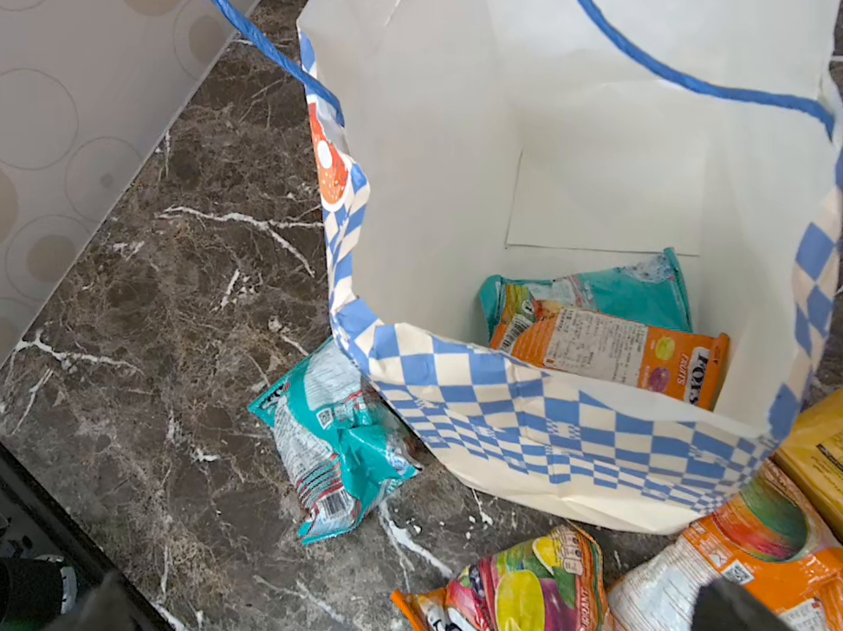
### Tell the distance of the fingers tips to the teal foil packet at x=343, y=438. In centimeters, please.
roughly 33.2 centimeters

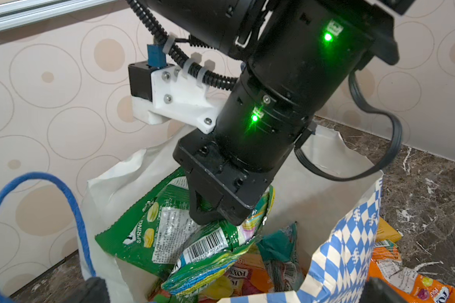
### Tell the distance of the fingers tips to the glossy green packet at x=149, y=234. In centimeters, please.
roughly 17.4 centimeters

